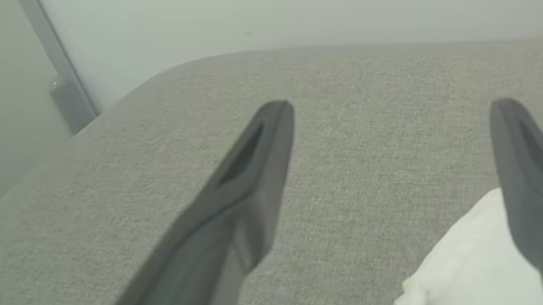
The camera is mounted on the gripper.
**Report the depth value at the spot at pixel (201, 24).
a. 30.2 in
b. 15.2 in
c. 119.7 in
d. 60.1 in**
a.

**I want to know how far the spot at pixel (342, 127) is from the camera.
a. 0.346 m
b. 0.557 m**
a.

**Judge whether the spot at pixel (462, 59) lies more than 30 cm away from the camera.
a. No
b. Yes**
b.

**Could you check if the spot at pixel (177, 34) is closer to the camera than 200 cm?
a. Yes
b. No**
a.

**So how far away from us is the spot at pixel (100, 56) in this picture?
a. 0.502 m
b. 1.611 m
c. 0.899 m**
c.

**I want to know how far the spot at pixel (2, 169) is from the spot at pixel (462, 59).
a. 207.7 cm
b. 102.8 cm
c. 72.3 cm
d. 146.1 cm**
c.

